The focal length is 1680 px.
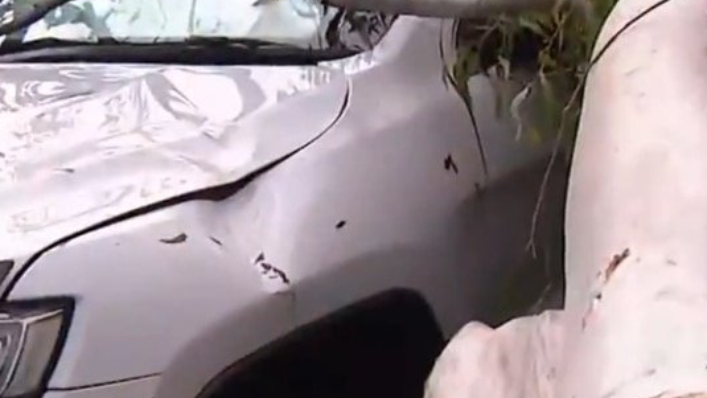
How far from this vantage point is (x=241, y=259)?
265cm

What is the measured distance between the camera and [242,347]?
2624 mm

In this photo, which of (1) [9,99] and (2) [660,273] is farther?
(1) [9,99]

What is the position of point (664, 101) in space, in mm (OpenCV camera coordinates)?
(293, -92, 1565)

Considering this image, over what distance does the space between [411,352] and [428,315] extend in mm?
72

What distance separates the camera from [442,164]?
10.2 feet

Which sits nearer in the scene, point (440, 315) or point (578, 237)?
point (578, 237)

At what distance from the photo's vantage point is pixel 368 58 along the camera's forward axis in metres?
3.19

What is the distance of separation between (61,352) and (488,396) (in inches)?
43.6

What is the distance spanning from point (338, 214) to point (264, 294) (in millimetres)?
236

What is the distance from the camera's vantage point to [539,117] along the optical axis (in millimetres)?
2899

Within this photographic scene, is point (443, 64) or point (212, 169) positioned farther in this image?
point (443, 64)

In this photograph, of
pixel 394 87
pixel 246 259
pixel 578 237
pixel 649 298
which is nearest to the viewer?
pixel 649 298

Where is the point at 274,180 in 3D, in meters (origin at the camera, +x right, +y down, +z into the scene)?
(-0.13, -0.03, 2.78)

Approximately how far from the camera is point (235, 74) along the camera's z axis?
3.13m

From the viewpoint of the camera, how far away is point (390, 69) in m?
3.18

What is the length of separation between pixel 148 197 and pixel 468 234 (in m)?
0.73

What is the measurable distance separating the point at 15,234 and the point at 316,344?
0.54m

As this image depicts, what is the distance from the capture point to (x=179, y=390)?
2542mm

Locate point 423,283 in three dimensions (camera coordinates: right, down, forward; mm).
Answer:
(124, 149, 2962)

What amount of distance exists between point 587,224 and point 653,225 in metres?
0.15

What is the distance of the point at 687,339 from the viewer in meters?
1.12

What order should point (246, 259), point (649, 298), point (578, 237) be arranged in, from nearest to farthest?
point (649, 298), point (578, 237), point (246, 259)
